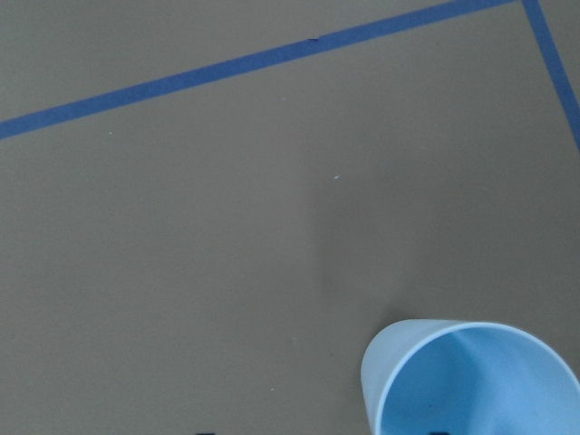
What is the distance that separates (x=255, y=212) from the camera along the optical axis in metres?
0.238

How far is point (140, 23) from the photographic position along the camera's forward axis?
246mm

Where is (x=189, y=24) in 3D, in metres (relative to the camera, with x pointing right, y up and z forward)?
(-0.059, 0.115, 0.247)

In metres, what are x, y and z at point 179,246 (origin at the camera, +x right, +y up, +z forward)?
(-0.061, -0.015, 0.235)

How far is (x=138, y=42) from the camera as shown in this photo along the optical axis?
0.245m

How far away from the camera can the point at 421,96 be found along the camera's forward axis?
0.246 meters

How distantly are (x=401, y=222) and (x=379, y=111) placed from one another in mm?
66

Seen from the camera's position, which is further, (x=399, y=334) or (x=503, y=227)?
(x=503, y=227)

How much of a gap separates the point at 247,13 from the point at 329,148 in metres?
0.094

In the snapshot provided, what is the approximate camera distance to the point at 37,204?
9.25 inches

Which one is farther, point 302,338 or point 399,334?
point 302,338

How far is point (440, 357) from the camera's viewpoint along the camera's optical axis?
23.0 centimetres

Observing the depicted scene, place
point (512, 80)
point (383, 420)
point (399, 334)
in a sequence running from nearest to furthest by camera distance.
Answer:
1. point (399, 334)
2. point (383, 420)
3. point (512, 80)

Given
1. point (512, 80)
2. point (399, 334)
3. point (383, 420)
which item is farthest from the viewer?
point (512, 80)

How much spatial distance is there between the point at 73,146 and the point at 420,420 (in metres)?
0.245

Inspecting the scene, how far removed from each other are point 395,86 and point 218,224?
13.0cm

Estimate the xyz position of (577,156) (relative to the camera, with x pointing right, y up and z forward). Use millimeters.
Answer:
(168, 37, 245)

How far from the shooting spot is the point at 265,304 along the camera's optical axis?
233 millimetres

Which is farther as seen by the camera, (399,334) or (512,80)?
(512,80)

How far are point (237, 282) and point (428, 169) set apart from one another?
0.126 metres

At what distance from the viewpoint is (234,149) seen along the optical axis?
24.1cm

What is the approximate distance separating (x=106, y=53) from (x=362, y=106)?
5.99 inches

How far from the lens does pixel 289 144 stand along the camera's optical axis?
24.2 centimetres
